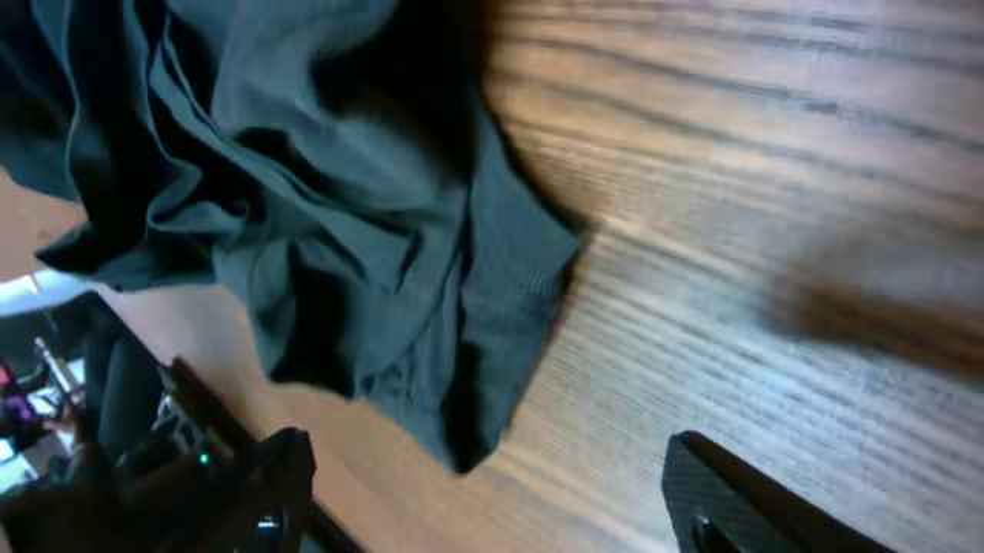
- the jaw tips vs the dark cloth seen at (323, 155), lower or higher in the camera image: lower
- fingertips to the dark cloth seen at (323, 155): 84 millimeters
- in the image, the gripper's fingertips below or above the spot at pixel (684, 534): above
